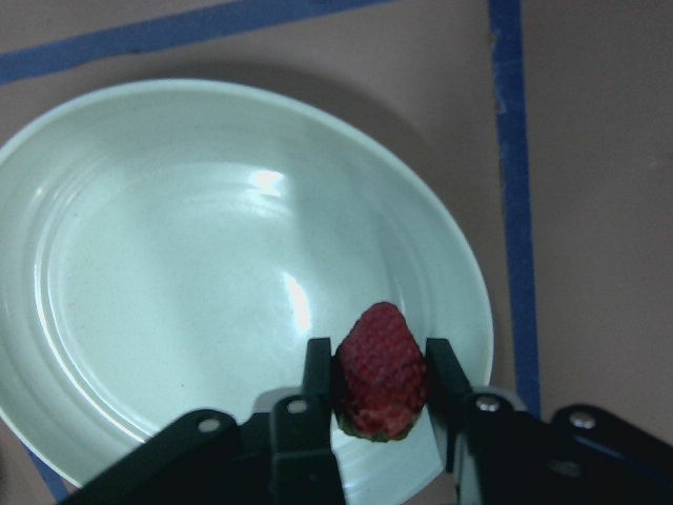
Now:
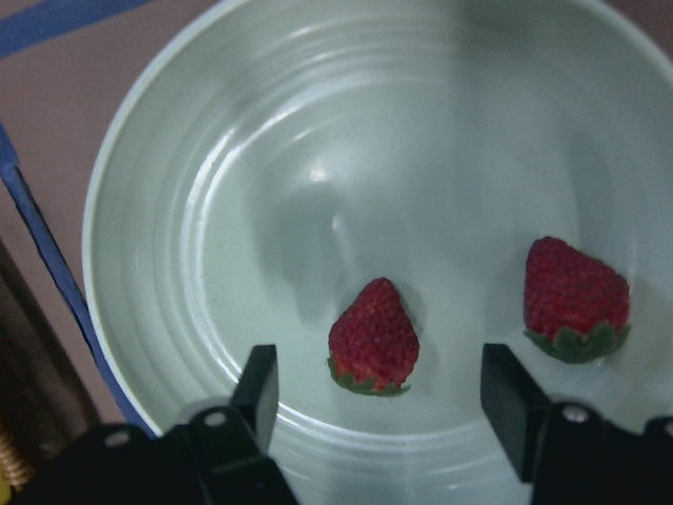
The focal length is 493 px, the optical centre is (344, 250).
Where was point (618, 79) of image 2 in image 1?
[400, 181]
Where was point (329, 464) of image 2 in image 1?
hidden
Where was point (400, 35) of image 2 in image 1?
[226, 126]
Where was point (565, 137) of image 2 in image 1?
[369, 218]
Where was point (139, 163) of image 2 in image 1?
[4, 213]
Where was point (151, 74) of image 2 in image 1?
[4, 147]
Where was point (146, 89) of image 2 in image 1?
[2, 158]
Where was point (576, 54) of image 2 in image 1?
[366, 158]
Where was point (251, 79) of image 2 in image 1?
[102, 150]
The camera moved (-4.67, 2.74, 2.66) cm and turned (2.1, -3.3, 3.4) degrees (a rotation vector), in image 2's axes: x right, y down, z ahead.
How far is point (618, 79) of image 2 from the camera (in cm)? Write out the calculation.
Same point in image 1: (400, 181)
Lens distortion: small
Without the rotation = (400, 181) rotated by (-2.1, 3.3, -3.4) degrees = (425, 195)
Disparity in x = 425 - 618 = -193 px
Pixels from centre = 425 - 344 = 81 px
Depth = (focal length * move right - pixels from centre * move ahead) / disparity = (493 * (-4.67) - 81 * 2.66) / (-193) = (-2302.31 - 215.46) / (-193) = -2517.77 / (-193) = 13.0 cm
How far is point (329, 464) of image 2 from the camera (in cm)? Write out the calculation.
Same point in image 1: hidden, so can't triangulate
Depth ~ 20.2 cm
